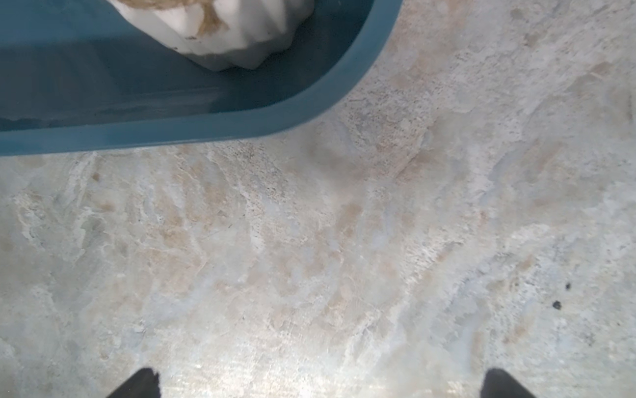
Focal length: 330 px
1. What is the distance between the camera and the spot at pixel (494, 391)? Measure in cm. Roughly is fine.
9 cm
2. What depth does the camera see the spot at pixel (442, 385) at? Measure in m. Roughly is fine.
0.17 m
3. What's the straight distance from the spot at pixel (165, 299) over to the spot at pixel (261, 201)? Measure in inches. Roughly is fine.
3 in
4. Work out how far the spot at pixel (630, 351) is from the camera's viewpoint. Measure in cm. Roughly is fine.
16 cm
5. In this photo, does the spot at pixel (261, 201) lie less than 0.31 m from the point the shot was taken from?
yes
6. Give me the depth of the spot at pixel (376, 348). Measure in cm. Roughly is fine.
17 cm
